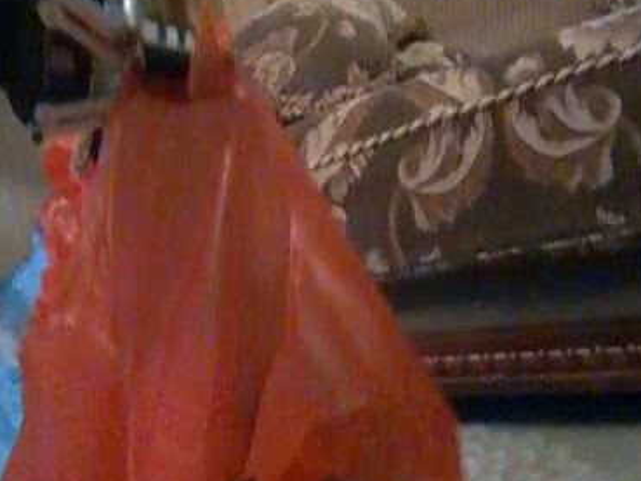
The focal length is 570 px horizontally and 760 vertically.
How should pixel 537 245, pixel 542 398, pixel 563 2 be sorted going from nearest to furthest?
pixel 537 245
pixel 542 398
pixel 563 2

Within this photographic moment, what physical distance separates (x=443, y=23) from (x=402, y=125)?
0.843 m

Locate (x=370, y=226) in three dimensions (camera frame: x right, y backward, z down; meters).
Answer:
(0.075, -0.893, -0.014)

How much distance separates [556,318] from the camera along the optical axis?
0.908m

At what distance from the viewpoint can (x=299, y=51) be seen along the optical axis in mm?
1066

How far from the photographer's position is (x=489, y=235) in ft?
2.713

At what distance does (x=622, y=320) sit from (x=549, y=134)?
0.254 m

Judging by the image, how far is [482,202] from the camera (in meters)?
0.828

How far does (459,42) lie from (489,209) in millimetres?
858

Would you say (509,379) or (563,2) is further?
(563,2)

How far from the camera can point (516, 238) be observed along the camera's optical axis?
2.670ft

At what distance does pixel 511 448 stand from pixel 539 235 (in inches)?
11.76

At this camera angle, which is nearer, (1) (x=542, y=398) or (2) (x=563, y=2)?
(1) (x=542, y=398)

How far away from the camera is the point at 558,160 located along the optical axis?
78.8 cm

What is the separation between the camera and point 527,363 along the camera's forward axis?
92.2 centimetres

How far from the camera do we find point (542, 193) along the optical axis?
796mm

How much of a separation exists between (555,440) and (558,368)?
0.100m

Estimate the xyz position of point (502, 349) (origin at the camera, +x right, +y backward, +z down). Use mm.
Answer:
(290, -936, 134)

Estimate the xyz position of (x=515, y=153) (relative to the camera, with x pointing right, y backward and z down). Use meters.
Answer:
(0.259, -0.809, -0.085)

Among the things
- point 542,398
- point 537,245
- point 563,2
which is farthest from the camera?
point 563,2

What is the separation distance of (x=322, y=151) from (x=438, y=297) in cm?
26.5

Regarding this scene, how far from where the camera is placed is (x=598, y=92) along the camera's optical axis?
30.38 inches
